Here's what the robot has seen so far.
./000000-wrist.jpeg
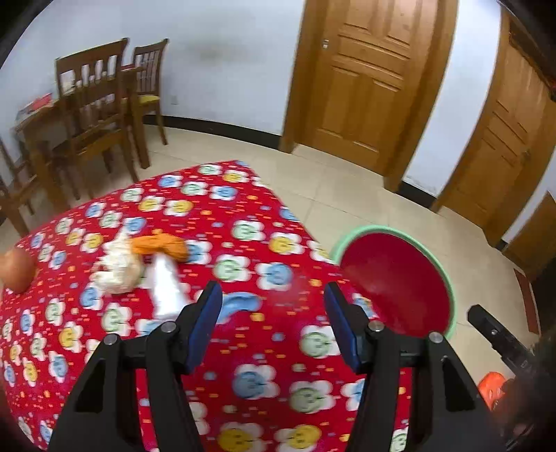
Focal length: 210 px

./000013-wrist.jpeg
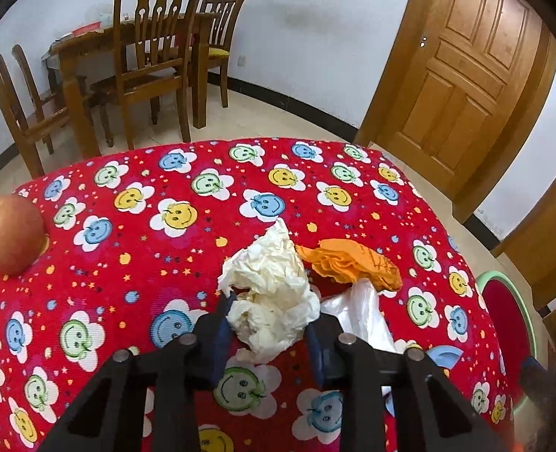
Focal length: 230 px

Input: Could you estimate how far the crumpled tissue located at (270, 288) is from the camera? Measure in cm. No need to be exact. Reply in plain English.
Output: Looking through the camera, the crumpled tissue located at (270, 288) is about 10 cm away.
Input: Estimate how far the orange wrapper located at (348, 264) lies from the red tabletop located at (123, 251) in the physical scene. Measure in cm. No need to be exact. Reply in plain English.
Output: The orange wrapper located at (348, 264) lies at a distance from the red tabletop located at (123, 251) of about 15 cm.
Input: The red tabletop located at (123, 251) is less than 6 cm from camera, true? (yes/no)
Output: No
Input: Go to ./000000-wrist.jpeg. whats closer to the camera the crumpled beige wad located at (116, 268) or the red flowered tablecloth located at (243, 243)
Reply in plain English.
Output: Of the crumpled beige wad located at (116, 268) and the red flowered tablecloth located at (243, 243), the one in front from the camera's view is the crumpled beige wad.
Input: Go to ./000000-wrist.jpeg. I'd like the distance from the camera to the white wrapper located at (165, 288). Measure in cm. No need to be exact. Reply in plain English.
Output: The estimated depth of the white wrapper located at (165, 288) from the camera is 17 cm.
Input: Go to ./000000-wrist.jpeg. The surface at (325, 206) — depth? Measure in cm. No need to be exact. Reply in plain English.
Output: The surface at (325, 206) sits 122 cm from the camera.
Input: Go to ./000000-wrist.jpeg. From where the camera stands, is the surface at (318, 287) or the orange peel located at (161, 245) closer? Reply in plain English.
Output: Of the surface at (318, 287) and the orange peel located at (161, 245), nearest the camera position is the orange peel located at (161, 245).
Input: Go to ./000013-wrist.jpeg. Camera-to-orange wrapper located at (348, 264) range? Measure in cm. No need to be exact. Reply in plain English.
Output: Looking through the camera, the orange wrapper located at (348, 264) is about 11 cm away.
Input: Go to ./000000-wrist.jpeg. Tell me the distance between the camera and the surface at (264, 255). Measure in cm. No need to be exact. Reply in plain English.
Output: The surface at (264, 255) has a depth from the camera of 25 cm.
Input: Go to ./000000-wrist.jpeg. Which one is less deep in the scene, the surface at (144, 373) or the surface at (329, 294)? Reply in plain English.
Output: In the comparison between the surface at (144, 373) and the surface at (329, 294), the closer to the camera is the surface at (329, 294).
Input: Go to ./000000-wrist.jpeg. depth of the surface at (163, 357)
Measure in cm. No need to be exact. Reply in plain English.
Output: From the look of it, the surface at (163, 357) is 5 cm from the camera.
